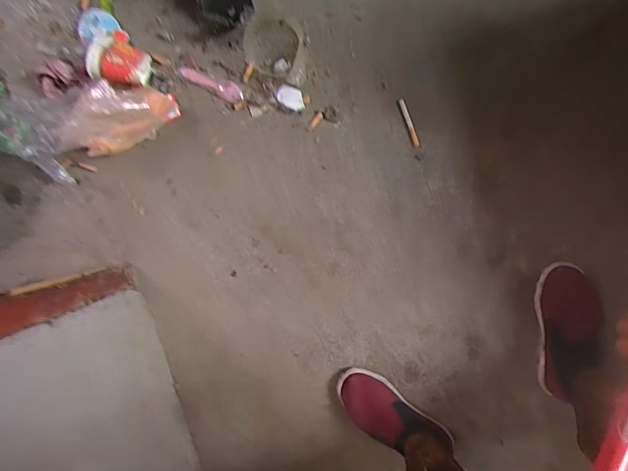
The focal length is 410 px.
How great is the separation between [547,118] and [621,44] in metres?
0.15

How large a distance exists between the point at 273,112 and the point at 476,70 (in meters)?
0.35

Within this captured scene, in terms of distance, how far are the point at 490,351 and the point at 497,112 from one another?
41.8 cm

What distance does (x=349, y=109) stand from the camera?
700mm

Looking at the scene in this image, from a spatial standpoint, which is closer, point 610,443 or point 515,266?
point 610,443

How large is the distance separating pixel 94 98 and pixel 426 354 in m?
0.73

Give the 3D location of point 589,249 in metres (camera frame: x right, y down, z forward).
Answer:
(0.472, 0.025, 0.698)

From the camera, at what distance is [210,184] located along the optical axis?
2.307ft

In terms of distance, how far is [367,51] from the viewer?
691 millimetres

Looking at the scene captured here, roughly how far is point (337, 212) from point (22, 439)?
1.709ft

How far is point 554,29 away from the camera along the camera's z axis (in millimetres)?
673

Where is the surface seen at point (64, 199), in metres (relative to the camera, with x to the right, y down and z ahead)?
(-0.432, -0.062, 0.697)

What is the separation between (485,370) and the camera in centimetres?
73.1

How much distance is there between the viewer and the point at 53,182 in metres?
0.70

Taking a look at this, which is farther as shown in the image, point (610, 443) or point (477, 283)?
point (477, 283)

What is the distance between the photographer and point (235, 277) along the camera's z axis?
0.72 m

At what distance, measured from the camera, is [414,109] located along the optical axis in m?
0.69

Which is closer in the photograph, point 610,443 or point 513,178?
point 610,443

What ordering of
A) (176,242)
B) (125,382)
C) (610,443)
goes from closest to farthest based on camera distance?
1. (610,443)
2. (125,382)
3. (176,242)

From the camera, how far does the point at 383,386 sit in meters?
0.70

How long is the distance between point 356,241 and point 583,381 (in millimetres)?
412

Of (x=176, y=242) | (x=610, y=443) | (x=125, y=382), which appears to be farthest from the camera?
(x=176, y=242)

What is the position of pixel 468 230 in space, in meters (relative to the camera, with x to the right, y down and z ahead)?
(0.268, -0.008, 0.708)
